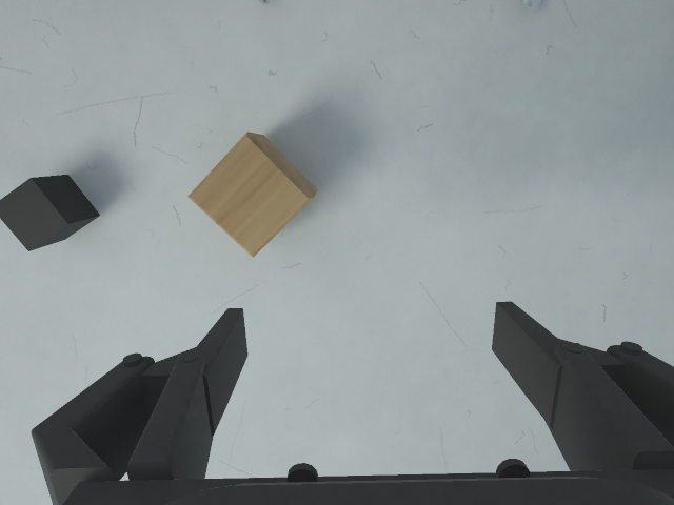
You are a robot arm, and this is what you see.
1. What depth does the camera see the block near x=46, y=210 at?
19.1 centimeters
2. What is the true 3D distance from the surface at x=560, y=255 to the cube near x=253, y=193?
17.7 centimeters
3. I'm checking: the cube near x=253, y=193 further than 40 centimeters from the camera?
no
4. What's the distance from my viewpoint to the surface at x=560, y=255?
22.3 centimeters
